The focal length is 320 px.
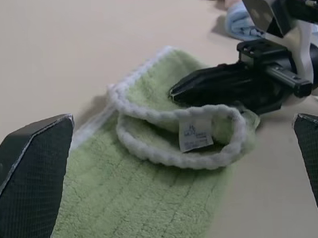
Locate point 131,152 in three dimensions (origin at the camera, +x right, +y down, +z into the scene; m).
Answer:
(-0.019, 0.023, 0.218)

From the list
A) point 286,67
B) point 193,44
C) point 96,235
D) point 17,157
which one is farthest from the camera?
point 193,44

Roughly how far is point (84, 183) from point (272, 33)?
0.19 metres

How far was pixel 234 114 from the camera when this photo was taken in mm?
210

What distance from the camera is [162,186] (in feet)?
0.67

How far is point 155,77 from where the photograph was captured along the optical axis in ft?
0.91

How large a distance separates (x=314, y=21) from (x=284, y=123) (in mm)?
122

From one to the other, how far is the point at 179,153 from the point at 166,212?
0.146ft

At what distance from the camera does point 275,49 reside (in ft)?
0.84

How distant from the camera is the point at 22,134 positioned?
7.6cm

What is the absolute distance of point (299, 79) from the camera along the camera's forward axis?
0.23 meters

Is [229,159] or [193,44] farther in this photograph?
[193,44]

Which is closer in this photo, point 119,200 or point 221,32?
point 119,200

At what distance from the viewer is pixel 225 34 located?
51.3 cm

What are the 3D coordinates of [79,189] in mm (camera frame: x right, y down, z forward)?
(-48, 42, 191)

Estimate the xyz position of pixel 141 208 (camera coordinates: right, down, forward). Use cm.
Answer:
(-1.0, 5.3, 18.9)

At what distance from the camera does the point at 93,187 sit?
7.65 inches

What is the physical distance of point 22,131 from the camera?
79 millimetres

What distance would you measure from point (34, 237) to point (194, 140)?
16.1 cm

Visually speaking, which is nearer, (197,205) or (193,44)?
(197,205)

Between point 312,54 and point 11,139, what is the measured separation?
269 mm

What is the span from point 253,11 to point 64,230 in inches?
8.49

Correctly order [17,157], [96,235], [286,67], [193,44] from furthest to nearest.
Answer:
[193,44] > [286,67] > [96,235] > [17,157]
